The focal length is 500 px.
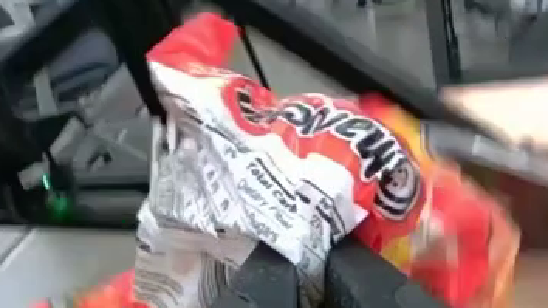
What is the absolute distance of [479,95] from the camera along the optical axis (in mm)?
449

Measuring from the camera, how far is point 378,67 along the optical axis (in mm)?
271

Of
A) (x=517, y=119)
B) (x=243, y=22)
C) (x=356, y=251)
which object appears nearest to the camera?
(x=356, y=251)

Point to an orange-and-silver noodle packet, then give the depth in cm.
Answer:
(285, 175), 10.0 cm

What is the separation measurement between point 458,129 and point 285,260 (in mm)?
213

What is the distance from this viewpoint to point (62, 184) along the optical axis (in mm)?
459

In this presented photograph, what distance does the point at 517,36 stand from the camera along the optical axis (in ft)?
6.144

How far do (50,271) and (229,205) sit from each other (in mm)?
1849

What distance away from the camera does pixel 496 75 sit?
1.702m

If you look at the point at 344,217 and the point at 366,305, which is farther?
the point at 344,217

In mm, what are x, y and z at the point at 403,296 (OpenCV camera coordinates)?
(18, 20, 72)

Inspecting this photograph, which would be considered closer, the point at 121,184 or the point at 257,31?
the point at 257,31

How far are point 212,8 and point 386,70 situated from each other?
10.0cm

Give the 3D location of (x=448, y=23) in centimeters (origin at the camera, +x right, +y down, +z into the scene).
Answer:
(55.4, -41.5, 164.9)

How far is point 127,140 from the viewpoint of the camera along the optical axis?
2.115 meters

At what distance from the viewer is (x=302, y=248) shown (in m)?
0.089

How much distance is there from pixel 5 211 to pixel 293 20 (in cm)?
33.2

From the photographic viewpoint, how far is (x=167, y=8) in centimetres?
29.0
